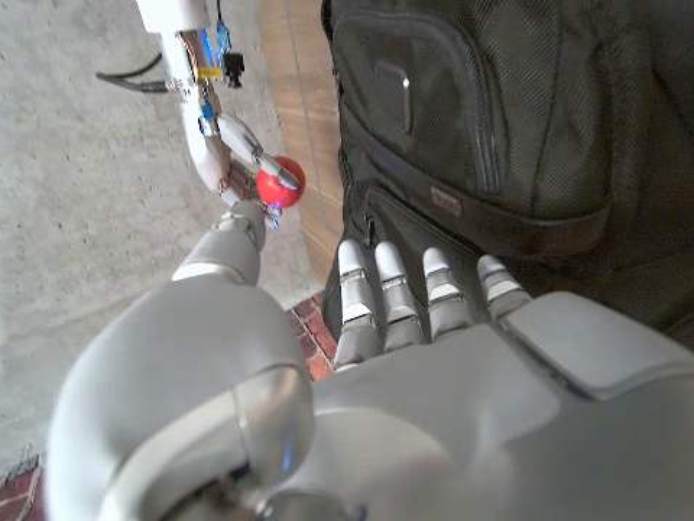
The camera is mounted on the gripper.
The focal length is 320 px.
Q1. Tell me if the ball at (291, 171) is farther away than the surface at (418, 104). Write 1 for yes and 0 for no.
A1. 1

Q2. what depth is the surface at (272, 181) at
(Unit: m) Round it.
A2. 0.46 m

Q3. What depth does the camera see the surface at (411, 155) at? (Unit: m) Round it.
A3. 0.23 m

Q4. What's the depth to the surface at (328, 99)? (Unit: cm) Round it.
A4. 64 cm

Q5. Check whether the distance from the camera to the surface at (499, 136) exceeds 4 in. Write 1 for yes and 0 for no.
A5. 1

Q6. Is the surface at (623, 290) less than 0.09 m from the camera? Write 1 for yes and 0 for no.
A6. 0

